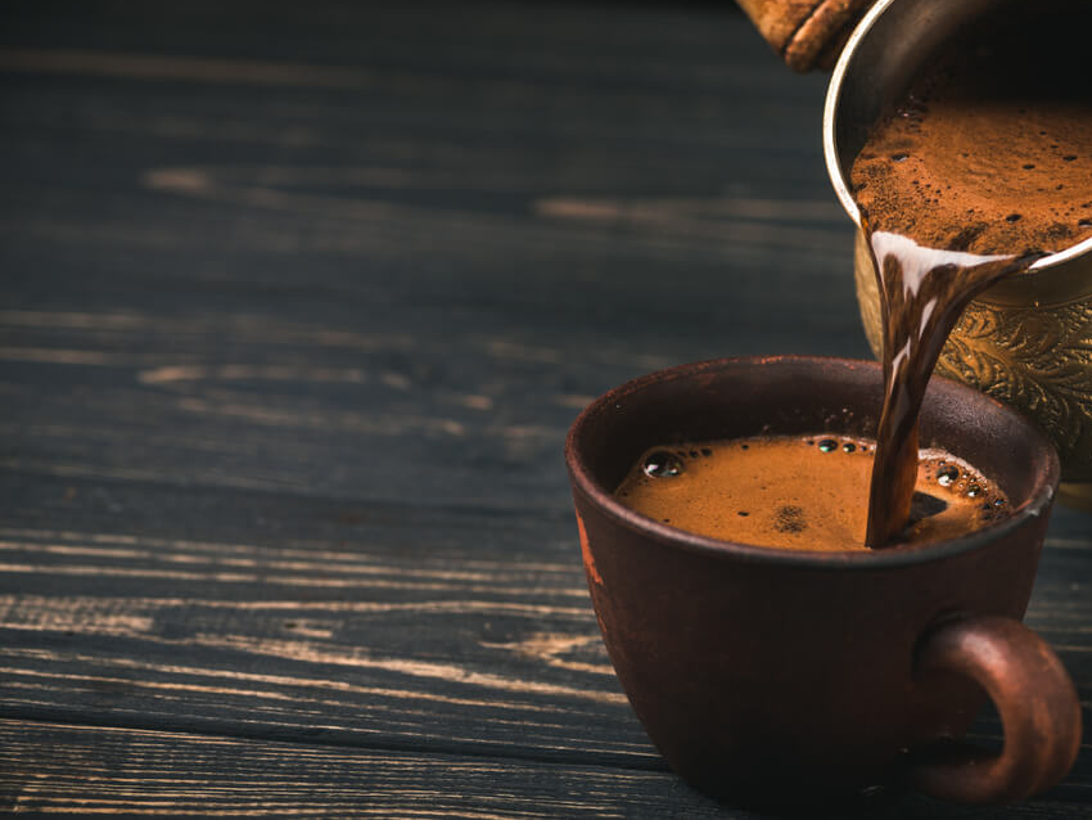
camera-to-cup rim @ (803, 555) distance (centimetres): 31.5
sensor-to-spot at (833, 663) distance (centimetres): 32.4
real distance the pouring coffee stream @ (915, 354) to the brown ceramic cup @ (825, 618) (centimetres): 5.5
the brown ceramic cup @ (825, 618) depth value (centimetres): 31.9
